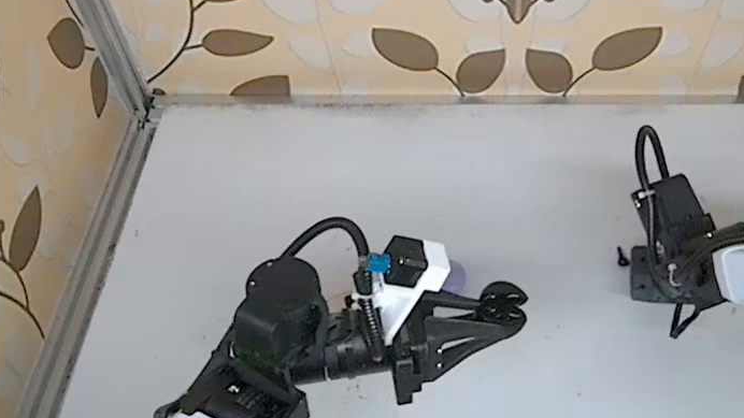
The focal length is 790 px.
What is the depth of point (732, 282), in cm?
71.6
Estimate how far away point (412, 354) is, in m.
0.64
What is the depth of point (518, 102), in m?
1.25
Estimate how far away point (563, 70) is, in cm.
122.4
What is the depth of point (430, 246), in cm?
63.0
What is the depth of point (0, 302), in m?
0.92
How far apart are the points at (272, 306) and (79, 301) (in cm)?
60.0
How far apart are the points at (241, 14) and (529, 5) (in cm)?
41.4
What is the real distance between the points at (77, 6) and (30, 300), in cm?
40.7
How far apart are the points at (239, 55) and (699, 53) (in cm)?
69.6
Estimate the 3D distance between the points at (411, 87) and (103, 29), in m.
0.45
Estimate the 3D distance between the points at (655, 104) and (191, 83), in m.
0.73
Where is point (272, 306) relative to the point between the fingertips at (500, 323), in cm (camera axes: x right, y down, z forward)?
-17.6, -3.3, -11.1
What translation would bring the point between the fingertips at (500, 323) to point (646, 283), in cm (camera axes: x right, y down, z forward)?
18.0, -0.8, 22.0
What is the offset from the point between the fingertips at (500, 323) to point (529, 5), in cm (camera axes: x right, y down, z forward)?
5.9, -37.8, 42.2
